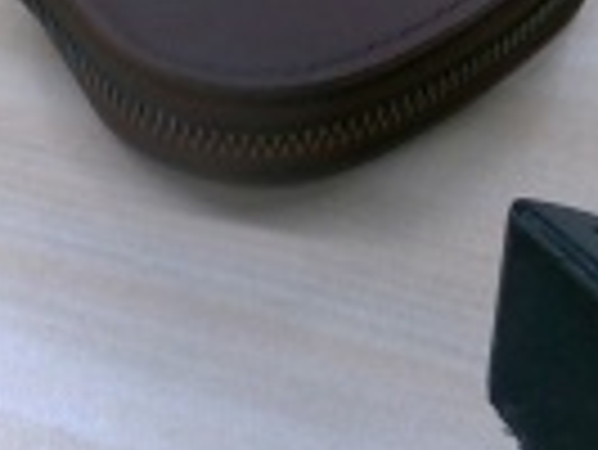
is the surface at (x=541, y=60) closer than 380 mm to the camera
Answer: yes
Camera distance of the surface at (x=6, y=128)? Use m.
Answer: 0.179 m
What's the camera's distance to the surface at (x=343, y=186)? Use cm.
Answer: 17.2 cm
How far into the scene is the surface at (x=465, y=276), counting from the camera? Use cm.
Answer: 16.3 cm
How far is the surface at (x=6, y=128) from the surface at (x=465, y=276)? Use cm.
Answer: 8.7 cm
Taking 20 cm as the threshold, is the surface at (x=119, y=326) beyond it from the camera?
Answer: no
